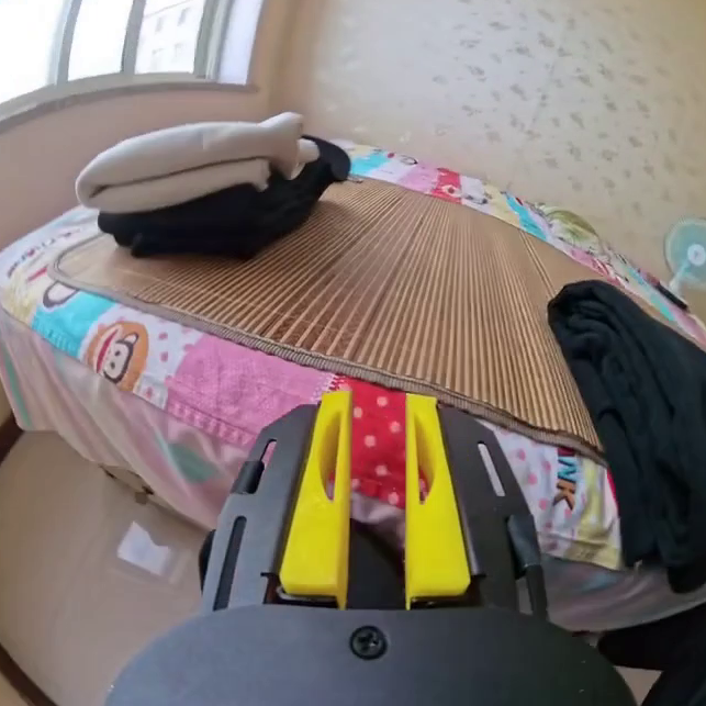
ok so pixel [629, 201] and pixel [601, 472], which one is further away from the camera in this shot
Answer in a sentence.
Pixel [629, 201] is further.

ok so pixel [573, 166] and pixel [581, 432], which one is further away from the camera in this shot
Answer in a sentence.
Pixel [573, 166] is further.

ok so pixel [602, 166] and pixel [525, 356], which one is further away from the camera in this shot
Answer in a sentence.
Pixel [602, 166] is further.

Could you estimate how far pixel [495, 136] is from the camera? Answer in a sentence.
I'd say 1.39 m.

how far away is pixel [495, 136] from pixel [601, 472]
Answer in a sentence.
I get 1.84 m.

